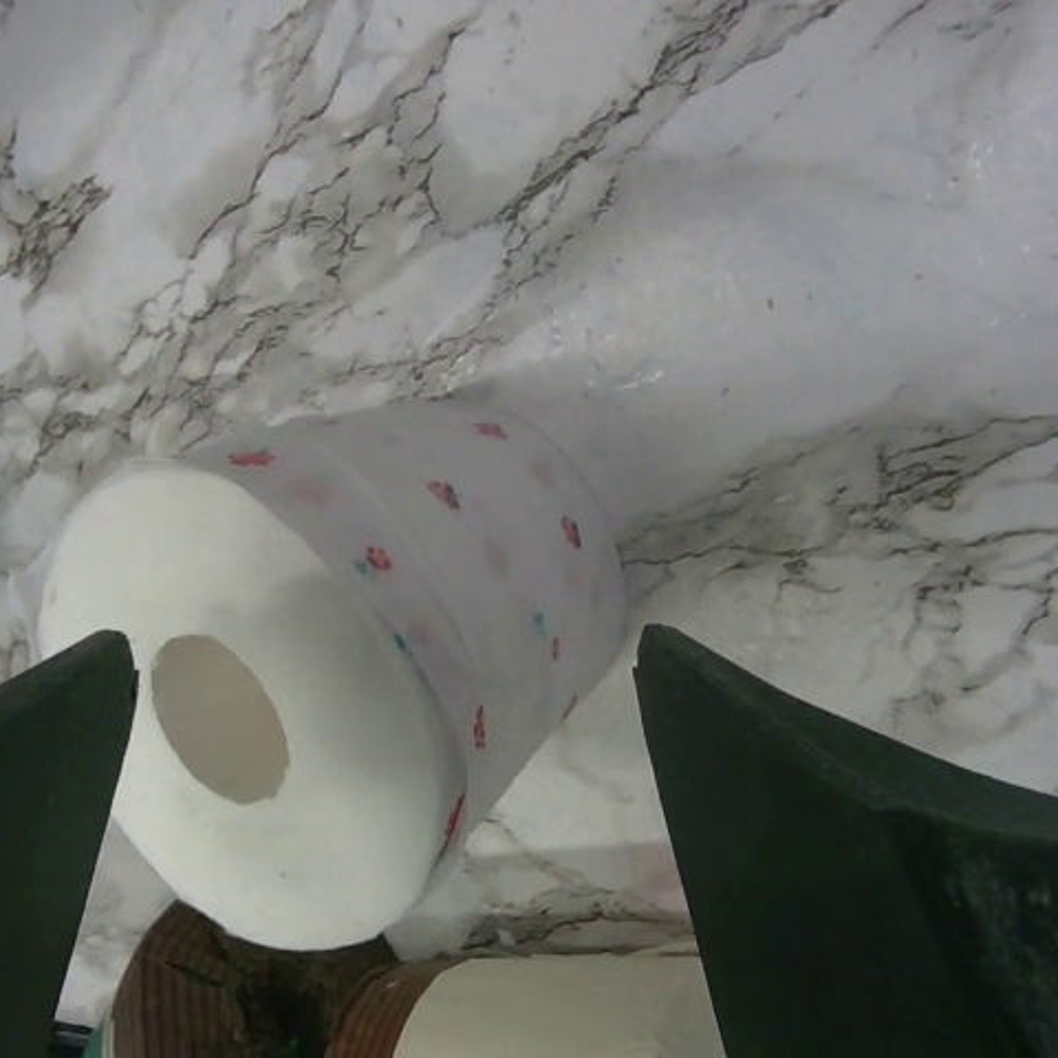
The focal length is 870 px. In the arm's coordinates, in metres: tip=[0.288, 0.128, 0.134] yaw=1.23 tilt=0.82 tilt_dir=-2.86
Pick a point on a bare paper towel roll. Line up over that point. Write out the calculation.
Bare paper towel roll: pixel (364, 605)
Spot straight below the gripper: (472, 597)
Gap right in the image ≈ -0.010 m
Gap up in the image ≈ 0.004 m
Image right, in the arm's axes = (cos(yaw), sin(yaw)) = (cos(1.23), sin(1.23)) = (0.334, 0.942)
Image up, in the arm's axes = (-sin(yaw), cos(yaw)) = (-0.942, 0.334)
Move = gap right × image right + gap up × image up = -0.010 × (0.334, 0.942) + 0.004 × (-0.942, 0.334) = (-0.007, -0.008) m
Target = tip + move = (0.288, 0.128) + (-0.007, -0.008) = (0.281, 0.120) m
Distance to move = √((-0.007)² + (-0.008)²) = 0.011 m
Lined up to begin with (within 0.02 m)? 0.011 < 0.02, so yes
